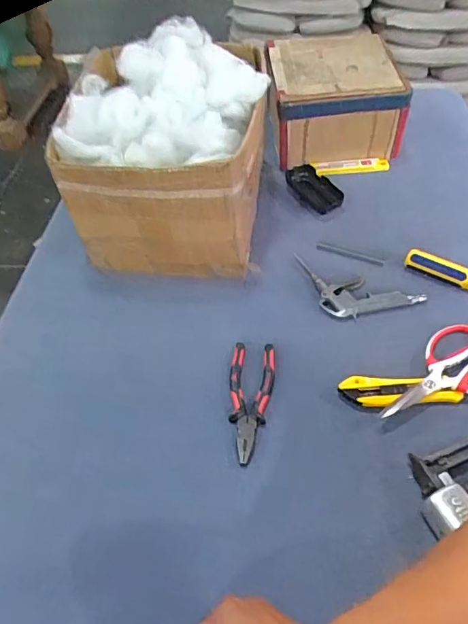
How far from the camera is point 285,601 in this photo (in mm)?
467

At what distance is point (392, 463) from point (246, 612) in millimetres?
236

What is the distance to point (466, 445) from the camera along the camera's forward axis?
513 millimetres

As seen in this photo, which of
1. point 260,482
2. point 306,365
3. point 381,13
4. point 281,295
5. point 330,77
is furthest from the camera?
point 381,13

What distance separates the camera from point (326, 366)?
621mm

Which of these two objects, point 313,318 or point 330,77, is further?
point 330,77

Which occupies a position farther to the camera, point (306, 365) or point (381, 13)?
point (381, 13)

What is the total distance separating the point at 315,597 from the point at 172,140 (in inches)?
20.80

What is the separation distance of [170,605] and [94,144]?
53.2 centimetres

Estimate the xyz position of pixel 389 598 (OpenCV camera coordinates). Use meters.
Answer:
(0.103, 0.190, 0.325)

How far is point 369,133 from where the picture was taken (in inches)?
32.06

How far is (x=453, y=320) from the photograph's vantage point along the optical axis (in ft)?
2.128

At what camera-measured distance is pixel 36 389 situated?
0.615 meters

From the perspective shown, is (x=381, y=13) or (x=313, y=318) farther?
(x=381, y=13)

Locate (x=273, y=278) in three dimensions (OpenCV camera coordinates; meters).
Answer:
(0.056, -0.049, 0.707)

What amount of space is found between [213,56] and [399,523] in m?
0.642

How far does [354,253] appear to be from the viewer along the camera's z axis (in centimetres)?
73.3

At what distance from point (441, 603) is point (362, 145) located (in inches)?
28.04

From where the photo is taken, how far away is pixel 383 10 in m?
1.522

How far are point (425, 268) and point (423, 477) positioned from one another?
0.982 feet

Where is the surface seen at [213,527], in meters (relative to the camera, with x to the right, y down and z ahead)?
(-0.021, 0.225, 0.510)

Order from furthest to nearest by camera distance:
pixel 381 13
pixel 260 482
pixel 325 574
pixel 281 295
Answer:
1. pixel 381 13
2. pixel 281 295
3. pixel 260 482
4. pixel 325 574

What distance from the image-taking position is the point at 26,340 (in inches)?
26.36
